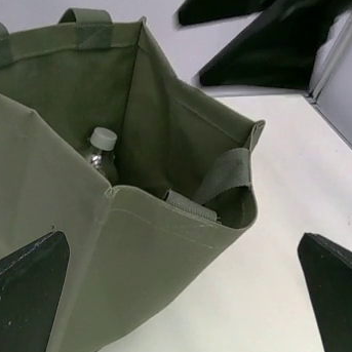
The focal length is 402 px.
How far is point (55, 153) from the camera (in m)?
0.290
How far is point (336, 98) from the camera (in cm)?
108.8
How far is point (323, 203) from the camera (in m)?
0.795
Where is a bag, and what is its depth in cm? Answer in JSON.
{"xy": [67, 197], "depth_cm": 29.2}
